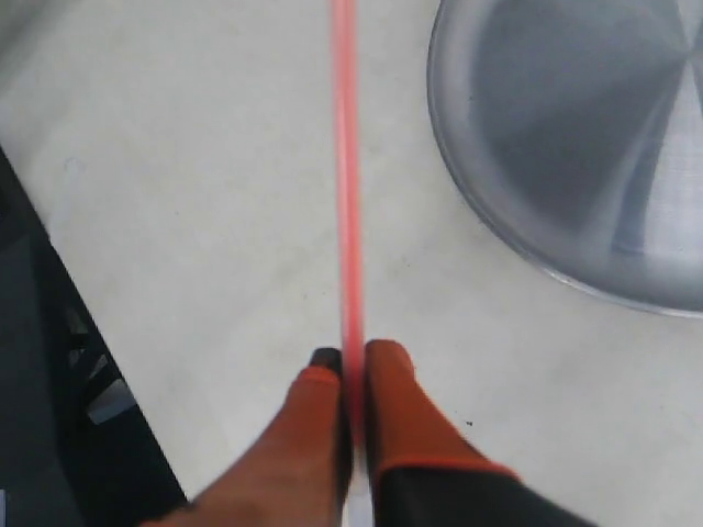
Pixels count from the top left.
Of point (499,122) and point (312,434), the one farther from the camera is point (499,122).
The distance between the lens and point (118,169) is 392 millimeters.
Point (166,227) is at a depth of 369 millimeters.
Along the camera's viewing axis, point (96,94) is 412 millimeters out.
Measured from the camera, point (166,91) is 388 millimeters away.
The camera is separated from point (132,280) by 371 millimeters.
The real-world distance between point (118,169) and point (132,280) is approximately 83 millimeters.
